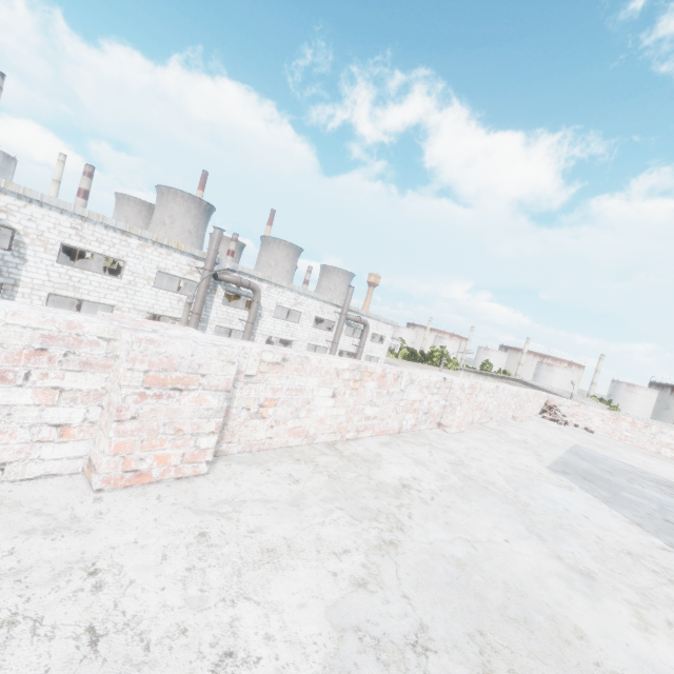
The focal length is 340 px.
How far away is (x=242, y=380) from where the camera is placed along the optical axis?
7.79 ft

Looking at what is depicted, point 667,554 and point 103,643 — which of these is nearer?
point 103,643

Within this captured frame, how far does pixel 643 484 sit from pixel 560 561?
4630 millimetres

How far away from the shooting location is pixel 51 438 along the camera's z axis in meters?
1.64

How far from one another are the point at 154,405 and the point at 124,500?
47 centimetres

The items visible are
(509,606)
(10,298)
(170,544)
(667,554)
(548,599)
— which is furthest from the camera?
(10,298)

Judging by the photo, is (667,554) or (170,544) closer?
(170,544)

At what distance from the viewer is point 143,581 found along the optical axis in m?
1.26

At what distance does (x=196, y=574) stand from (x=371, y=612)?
29.2 inches

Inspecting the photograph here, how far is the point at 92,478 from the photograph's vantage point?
1.70 metres

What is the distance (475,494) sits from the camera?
9.87 ft

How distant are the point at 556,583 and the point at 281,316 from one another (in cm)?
4965

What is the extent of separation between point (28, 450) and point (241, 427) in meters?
1.16

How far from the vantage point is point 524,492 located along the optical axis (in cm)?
343

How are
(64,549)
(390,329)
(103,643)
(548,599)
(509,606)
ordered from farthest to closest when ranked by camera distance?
(390,329)
(548,599)
(509,606)
(64,549)
(103,643)

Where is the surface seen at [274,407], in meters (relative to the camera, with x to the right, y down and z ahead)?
(-0.49, 0.55, 2.65)

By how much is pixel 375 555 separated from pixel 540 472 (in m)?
3.58

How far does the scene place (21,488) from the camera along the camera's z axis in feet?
5.11

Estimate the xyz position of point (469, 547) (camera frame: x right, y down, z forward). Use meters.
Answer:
(0.83, 1.33, 2.13)

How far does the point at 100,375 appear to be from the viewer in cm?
173

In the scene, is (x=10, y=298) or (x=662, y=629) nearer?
(x=662, y=629)

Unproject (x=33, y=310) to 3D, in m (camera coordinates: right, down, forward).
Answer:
(-1.42, -0.13, 1.58)

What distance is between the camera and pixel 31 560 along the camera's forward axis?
122 cm
